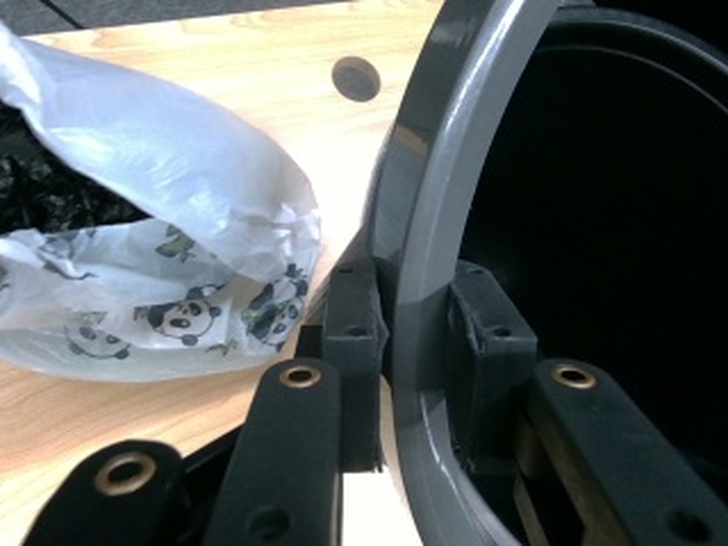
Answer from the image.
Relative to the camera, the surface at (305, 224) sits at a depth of 37.0 centimetres.
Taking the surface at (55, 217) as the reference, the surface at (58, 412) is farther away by 6.9 centimetres.
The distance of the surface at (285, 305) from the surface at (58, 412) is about 17.9 centimetres.
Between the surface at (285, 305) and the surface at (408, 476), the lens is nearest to the surface at (408, 476).
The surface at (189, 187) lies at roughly 25.5 centimetres from the camera.
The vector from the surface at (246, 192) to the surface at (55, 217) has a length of 10.9 centimetres.
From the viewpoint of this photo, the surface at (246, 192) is 28.8 centimetres away.
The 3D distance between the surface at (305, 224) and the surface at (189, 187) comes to 12.4 centimetres.
